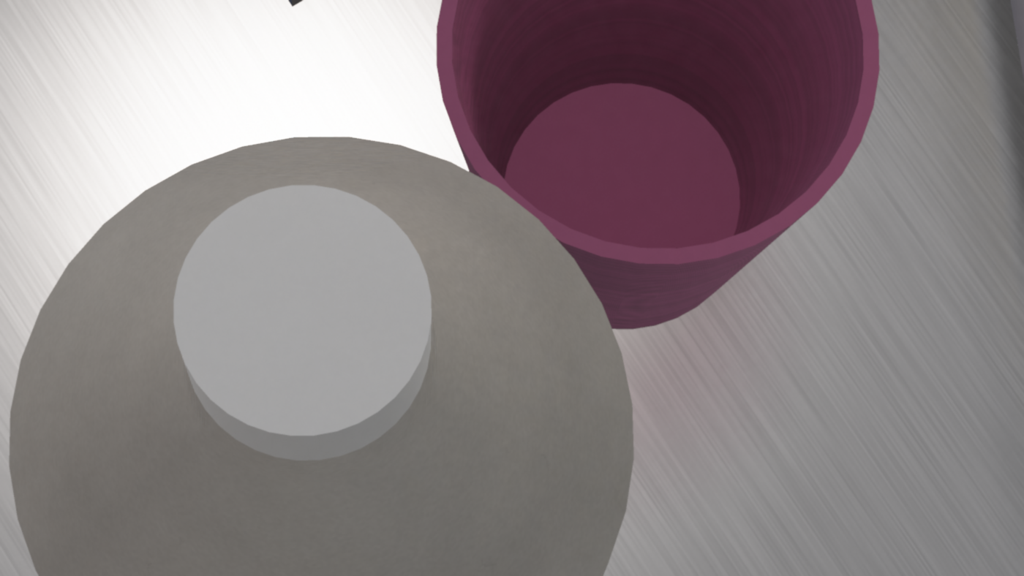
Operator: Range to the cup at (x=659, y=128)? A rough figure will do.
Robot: 687 mm
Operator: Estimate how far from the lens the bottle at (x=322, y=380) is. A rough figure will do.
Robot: 358 mm
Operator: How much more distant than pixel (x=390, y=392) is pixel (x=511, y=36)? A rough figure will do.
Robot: 277 mm
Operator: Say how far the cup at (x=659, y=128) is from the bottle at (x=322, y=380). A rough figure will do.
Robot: 336 mm
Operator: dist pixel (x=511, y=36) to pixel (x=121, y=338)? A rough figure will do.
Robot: 244 mm
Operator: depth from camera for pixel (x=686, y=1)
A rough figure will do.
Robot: 645 mm
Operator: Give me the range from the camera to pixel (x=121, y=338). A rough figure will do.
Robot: 404 mm
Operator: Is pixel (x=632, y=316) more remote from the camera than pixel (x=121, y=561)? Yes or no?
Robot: Yes
